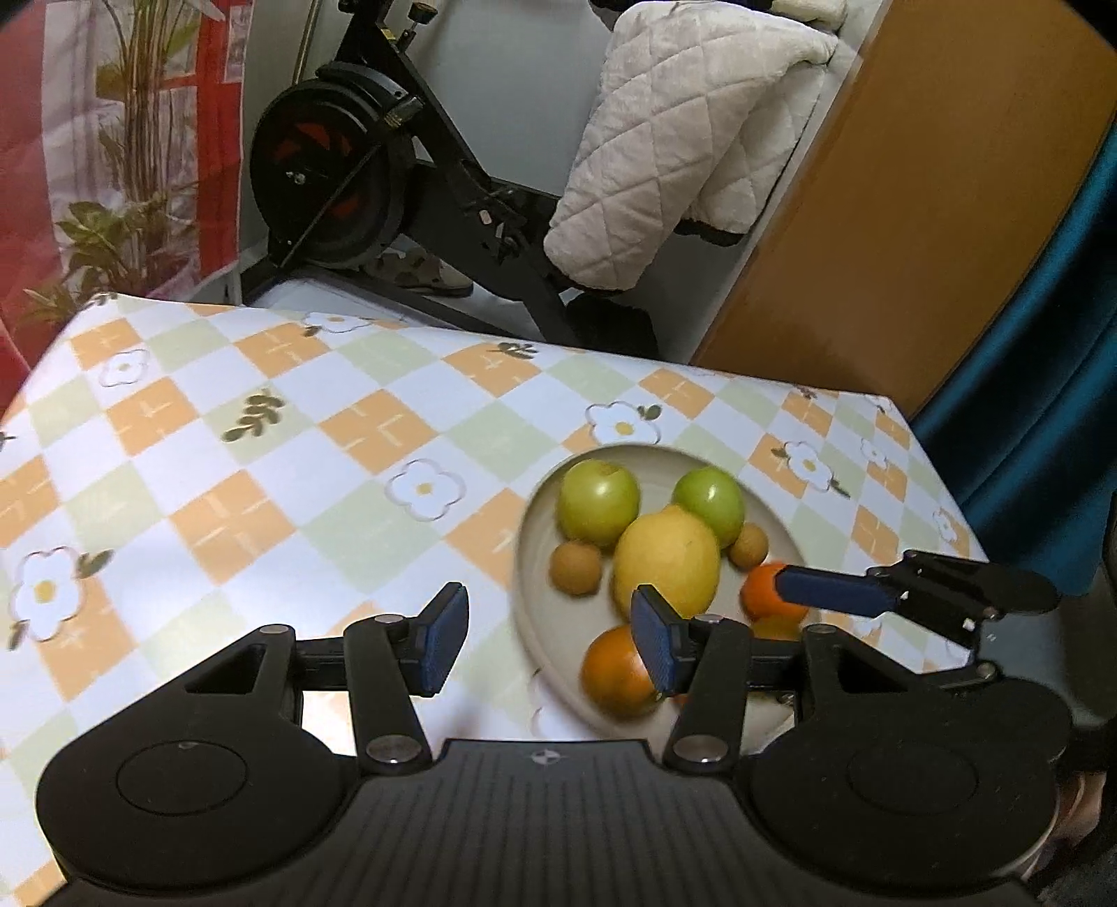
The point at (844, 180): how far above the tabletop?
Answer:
About 211 mm.
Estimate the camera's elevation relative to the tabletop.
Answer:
About 245 mm.
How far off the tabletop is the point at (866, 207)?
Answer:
About 198 mm.
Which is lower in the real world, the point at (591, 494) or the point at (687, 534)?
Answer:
The point at (591, 494).
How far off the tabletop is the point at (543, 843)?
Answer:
About 190 mm.
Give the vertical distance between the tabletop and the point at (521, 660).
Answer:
About 0 mm.
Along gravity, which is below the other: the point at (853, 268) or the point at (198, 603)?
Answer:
The point at (198, 603).
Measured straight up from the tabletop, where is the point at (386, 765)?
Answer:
About 176 mm.
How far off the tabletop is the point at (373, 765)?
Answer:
About 176 mm.
